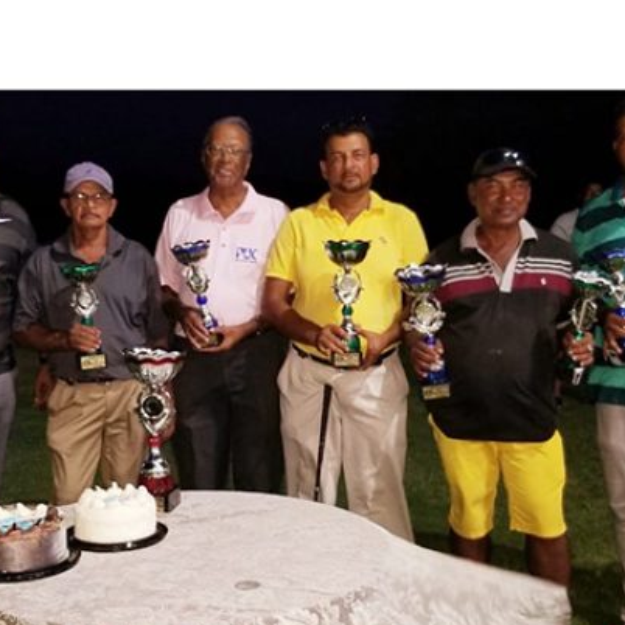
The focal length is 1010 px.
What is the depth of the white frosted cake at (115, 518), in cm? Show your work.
Endpoints: (73, 513), (158, 513)
True size ≈ 25.9 cm
Size in pixels = 158 - 73 = 85 px
Distance from the camera = focal length · true size / size in pixels = 1010 · 25.9 / 85 = 307.8 cm
